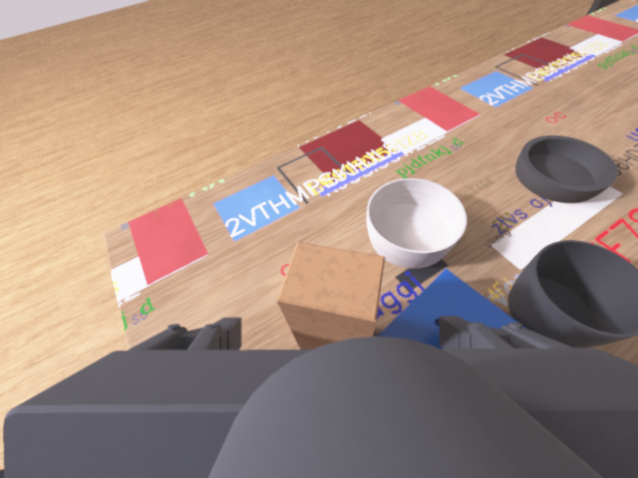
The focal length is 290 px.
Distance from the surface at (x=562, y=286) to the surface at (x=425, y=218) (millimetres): 93
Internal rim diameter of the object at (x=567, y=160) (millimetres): 55
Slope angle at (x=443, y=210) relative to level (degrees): 80
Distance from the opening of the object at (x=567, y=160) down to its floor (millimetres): 14
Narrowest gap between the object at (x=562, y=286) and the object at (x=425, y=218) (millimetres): 38
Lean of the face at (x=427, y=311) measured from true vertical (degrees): 90
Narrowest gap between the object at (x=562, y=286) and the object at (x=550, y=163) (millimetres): 68
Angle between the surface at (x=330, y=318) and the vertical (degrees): 0
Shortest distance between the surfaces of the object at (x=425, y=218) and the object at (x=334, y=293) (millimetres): 44
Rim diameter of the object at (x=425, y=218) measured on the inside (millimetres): 62
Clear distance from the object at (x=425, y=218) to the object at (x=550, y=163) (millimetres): 74
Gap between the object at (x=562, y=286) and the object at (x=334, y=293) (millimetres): 82
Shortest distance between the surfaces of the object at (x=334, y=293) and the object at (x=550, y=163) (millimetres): 170
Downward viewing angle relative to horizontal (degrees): 55
